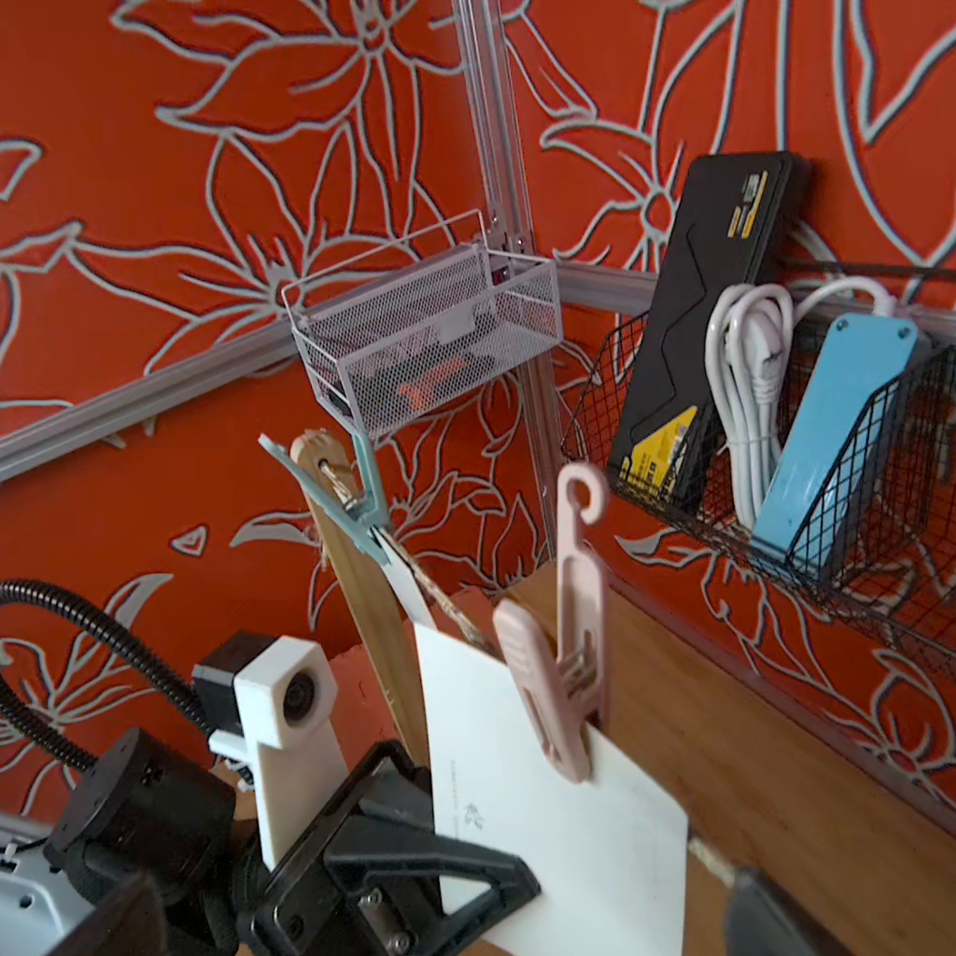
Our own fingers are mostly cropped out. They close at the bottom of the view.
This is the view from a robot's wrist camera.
- Lateral shift needed to align the end effector with the teal clothespin? Use a full sentence.
- The side offset from the fingertips to the teal clothespin works out to 3.9 cm left.
- How far ahead along the tool axis is the teal clothespin from the TCP? Use a full sentence.
- The forward distance from the fingertips along the tool axis to the teal clothespin is 18.9 cm.
